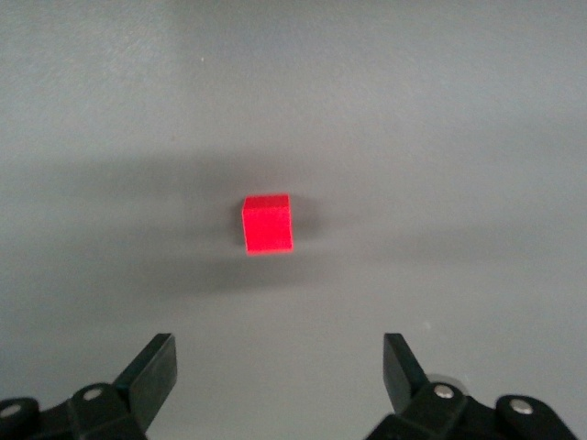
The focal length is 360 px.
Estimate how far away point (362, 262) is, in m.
0.301
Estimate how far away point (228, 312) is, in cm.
31.1
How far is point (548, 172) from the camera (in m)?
0.281
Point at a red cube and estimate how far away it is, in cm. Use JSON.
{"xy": [266, 213], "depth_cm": 24.5}
